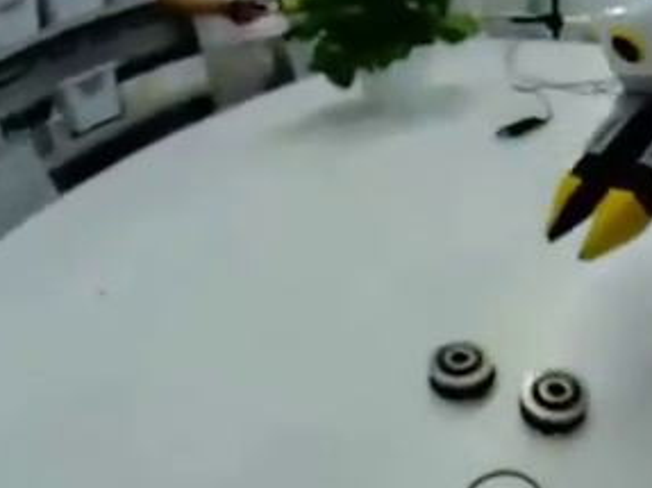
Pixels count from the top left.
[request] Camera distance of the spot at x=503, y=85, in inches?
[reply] Roughly 40 inches
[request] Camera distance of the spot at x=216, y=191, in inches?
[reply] Roughly 28 inches
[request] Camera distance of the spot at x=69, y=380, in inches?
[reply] Roughly 16 inches
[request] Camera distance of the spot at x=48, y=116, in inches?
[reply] Roughly 79 inches
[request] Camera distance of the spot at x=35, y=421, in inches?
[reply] Roughly 14 inches
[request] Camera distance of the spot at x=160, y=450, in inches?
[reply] Roughly 12 inches
